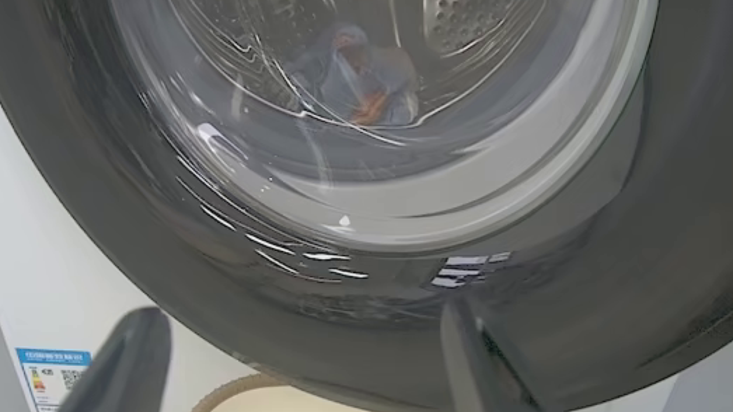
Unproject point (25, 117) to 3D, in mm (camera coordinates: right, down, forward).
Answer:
(-209, -54, 405)

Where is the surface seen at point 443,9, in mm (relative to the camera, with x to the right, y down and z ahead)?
(47, -120, 421)

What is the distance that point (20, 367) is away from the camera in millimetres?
563

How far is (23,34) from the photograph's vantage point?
377mm

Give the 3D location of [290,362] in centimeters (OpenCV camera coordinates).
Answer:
(-4.7, 9.6, 41.6)

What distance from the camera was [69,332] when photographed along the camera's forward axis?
1.767 ft

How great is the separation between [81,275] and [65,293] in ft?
0.082

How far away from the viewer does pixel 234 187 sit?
17.04 inches

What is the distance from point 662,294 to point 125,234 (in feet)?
1.023

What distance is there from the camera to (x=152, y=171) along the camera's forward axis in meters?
0.427

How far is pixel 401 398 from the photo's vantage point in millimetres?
407

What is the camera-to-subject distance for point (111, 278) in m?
0.509

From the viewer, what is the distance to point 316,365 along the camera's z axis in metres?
0.413

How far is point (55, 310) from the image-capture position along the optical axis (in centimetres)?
52.6
